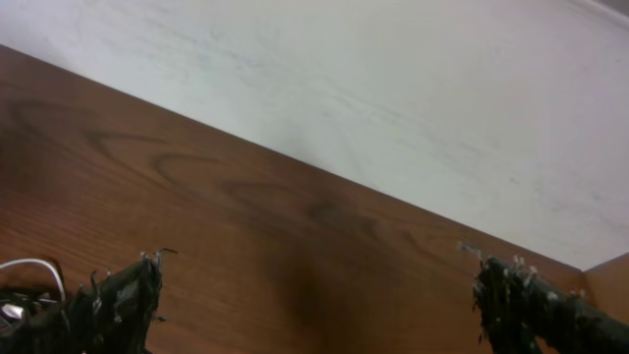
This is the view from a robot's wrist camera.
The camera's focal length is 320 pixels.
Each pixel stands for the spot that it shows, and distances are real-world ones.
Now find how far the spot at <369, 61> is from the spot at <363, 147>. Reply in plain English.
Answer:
Looks like 14.3 cm.
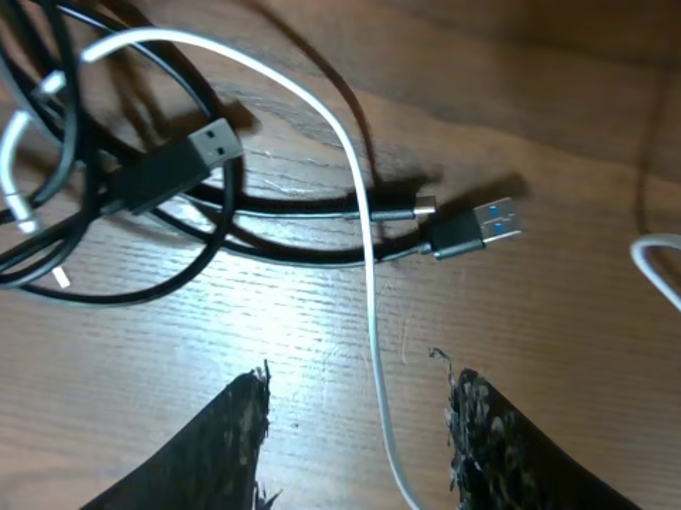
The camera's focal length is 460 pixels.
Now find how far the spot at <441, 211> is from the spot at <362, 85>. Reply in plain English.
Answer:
Looks like 5.1 cm.
